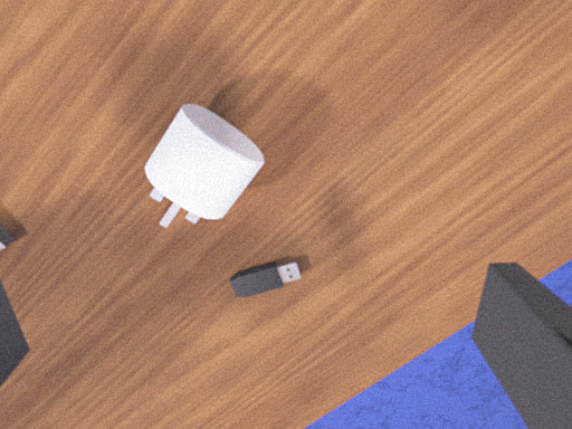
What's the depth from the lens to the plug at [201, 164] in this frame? 167mm
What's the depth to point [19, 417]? 291mm
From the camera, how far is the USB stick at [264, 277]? 230mm
